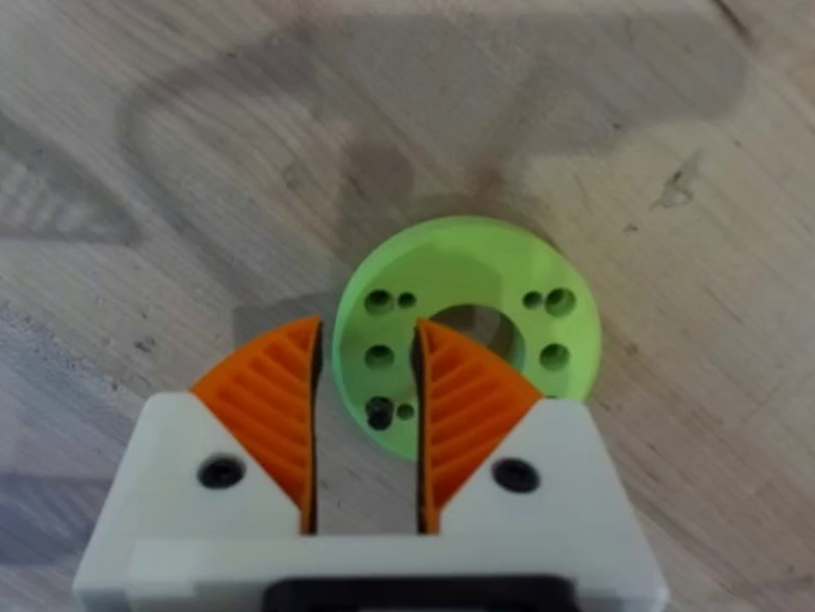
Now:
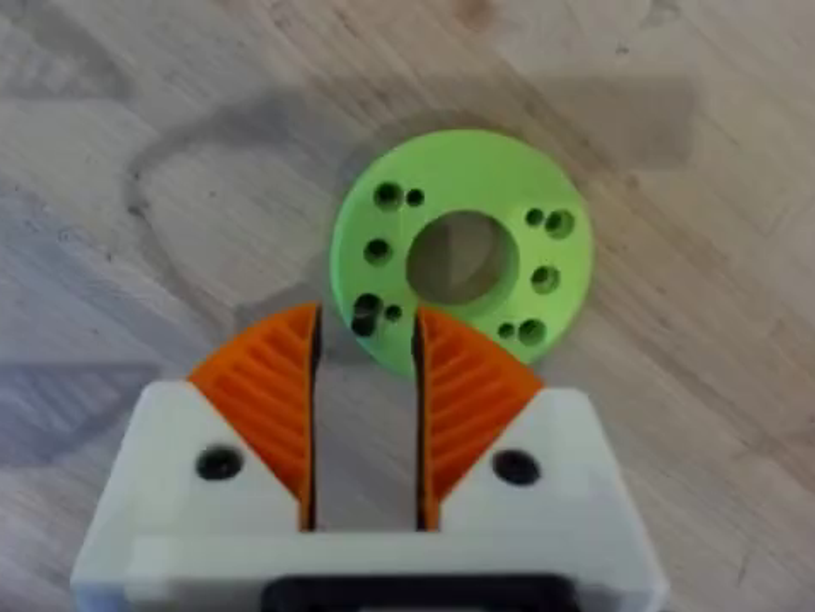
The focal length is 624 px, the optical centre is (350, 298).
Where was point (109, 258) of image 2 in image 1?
[115, 387]
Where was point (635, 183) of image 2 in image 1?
[634, 350]
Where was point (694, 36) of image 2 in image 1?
[706, 218]
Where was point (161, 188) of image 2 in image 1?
[167, 328]
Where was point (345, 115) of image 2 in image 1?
[351, 272]
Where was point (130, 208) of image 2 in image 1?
[137, 344]
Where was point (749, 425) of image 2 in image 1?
[727, 571]
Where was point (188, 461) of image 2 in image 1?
on the gripper
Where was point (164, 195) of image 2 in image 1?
[170, 334]
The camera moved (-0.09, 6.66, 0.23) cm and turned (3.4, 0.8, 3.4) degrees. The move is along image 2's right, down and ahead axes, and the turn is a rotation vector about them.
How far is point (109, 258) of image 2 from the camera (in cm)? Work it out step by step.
In image 1: (115, 387)
Lens distortion: small
Without the rotation = (115, 387) rotated by (-3.4, -0.8, -3.4) degrees = (109, 440)
Disparity in y = 440 − 258 = 182 px
Pixels from centre = 440 − 298 = 142 px
Depth = (focal length × move down − pixels from centre × move ahead) ÷ disparity = (624 × 6.66 − 142 × 0.23) ÷ 182 = (4155.84 − 32.66) ÷ 182 = 4123.18 ÷ 182 = 22.7 cm
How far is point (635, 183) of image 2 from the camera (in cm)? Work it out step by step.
In image 1: (634, 350)
Lens distortion: small
Without the rotation = (634, 350) rotated by (-3.4, -0.8, -3.4) degrees = (629, 370)
Disparity in y = 370 − 183 = 187 px
Pixels from centre = 370 − 298 = 72 px
Depth = (focal length × move down − pixels from centre × move ahead) ÷ disparity = (624 × 6.66 − 72 × 0.23) ÷ 187 = (4155.84 − 16.56) ÷ 187 = 4139.28 ÷ 187 = 22.1 cm
